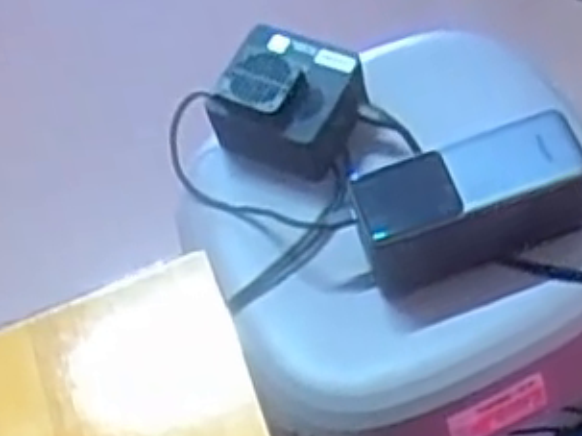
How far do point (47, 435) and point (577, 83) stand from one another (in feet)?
2.391

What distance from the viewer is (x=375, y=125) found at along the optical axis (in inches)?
27.66

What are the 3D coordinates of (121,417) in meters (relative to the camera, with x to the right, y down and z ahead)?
(-0.061, 0.072, 0.407)

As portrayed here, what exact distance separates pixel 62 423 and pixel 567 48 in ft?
2.406

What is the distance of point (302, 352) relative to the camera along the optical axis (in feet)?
2.120

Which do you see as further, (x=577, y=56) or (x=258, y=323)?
(x=577, y=56)

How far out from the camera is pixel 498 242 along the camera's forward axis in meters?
0.630

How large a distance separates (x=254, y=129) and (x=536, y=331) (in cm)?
20.3

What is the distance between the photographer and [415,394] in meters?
0.617

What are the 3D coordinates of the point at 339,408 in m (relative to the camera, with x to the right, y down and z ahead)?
(0.027, 0.106, 0.623)

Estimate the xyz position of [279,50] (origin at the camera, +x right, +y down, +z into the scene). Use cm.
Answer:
(-0.7, -10.3, 69.6)

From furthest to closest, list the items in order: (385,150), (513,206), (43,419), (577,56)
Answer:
(577,56) > (385,150) > (513,206) > (43,419)

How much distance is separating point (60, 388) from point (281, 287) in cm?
26.0

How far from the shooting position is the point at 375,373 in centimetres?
62.8

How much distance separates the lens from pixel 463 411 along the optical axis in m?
0.622

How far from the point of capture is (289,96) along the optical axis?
67.6 centimetres

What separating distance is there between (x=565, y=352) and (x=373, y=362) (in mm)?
108

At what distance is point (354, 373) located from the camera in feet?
2.072

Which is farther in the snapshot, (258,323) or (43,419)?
(258,323)

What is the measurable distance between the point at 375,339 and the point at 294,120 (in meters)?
0.139

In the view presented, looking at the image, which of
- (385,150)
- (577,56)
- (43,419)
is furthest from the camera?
(577,56)

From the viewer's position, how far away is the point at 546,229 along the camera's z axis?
2.087 ft

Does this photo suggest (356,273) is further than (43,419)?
Yes
